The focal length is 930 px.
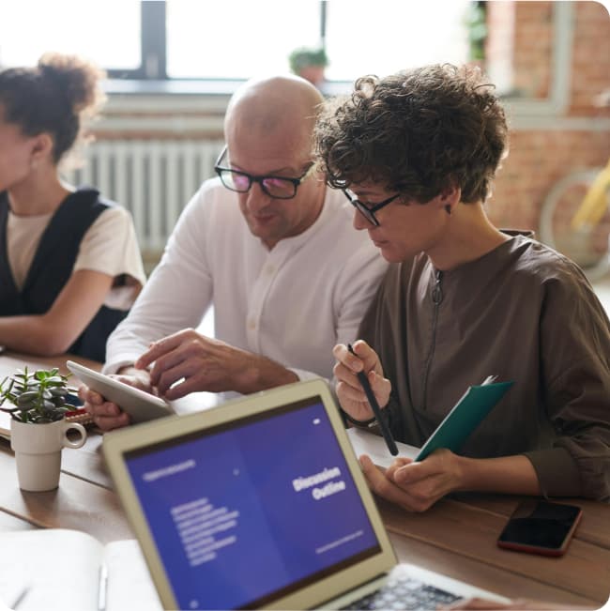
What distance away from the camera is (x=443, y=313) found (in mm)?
1678

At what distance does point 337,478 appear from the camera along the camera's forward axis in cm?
102

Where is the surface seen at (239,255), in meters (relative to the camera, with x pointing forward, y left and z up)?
(2.18, 0.15, 0.12)

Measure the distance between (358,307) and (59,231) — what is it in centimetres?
91

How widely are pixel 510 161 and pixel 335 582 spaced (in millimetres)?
5644

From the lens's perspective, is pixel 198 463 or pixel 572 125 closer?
pixel 198 463

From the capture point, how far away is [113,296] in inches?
99.8

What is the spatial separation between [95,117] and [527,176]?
4227 mm

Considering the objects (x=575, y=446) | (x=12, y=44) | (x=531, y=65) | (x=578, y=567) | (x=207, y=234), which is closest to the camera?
(x=578, y=567)

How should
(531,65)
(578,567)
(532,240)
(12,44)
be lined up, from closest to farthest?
(578,567)
(532,240)
(12,44)
(531,65)

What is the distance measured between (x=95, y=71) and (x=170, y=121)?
3.41 meters

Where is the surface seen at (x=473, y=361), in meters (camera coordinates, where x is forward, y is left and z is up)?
(1.62, -0.29, -0.10)

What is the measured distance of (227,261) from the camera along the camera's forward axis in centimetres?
218

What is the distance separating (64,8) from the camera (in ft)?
18.0

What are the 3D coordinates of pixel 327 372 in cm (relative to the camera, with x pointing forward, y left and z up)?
(204, -5, -15)

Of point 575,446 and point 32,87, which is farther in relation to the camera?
point 32,87

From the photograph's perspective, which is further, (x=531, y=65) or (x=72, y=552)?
(x=531, y=65)

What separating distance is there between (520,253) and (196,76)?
469 cm

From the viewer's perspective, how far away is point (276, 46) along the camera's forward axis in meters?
5.82

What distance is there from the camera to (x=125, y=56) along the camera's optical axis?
19.0 feet

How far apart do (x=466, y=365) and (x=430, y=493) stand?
0.41 metres

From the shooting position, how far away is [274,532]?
948 mm

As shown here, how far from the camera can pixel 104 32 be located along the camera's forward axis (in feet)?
18.6
